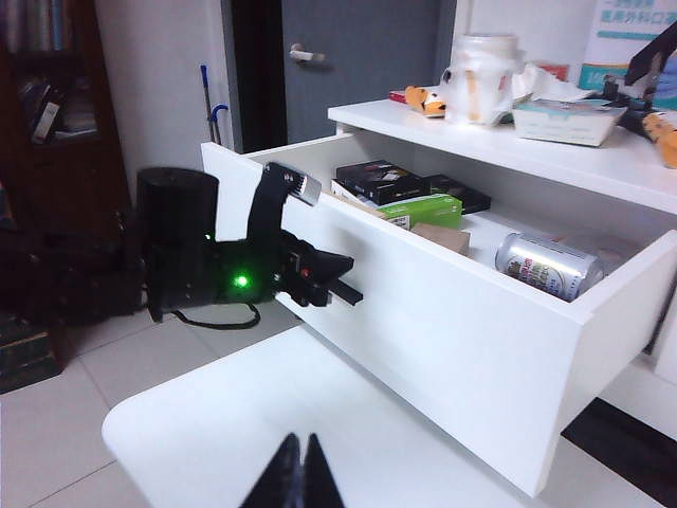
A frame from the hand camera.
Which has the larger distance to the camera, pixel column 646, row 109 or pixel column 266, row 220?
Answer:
pixel column 646, row 109
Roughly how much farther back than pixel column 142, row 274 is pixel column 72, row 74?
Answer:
about 59.8 inches
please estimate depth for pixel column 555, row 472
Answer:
about 22.9 inches
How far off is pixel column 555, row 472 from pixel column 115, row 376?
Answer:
about 67.2 inches
